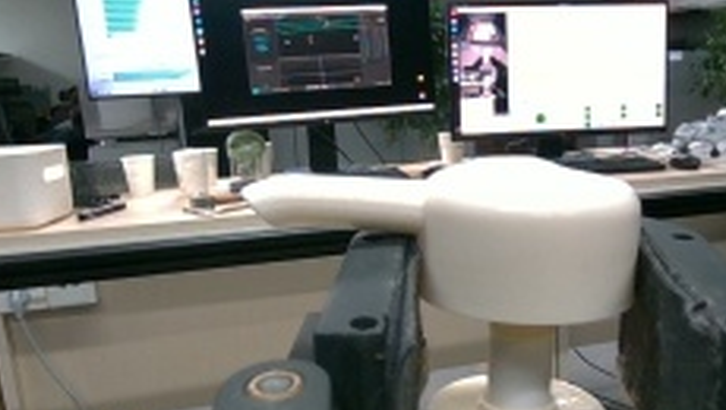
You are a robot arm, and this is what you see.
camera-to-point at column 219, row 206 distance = 1.50 m
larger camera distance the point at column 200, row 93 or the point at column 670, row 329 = the point at column 200, row 93
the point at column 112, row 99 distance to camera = 3.86 m
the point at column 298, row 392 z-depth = 0.07 m
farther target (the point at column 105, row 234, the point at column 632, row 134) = the point at column 632, row 134
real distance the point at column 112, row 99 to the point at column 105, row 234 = 2.74 m
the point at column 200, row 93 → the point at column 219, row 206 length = 0.40 m
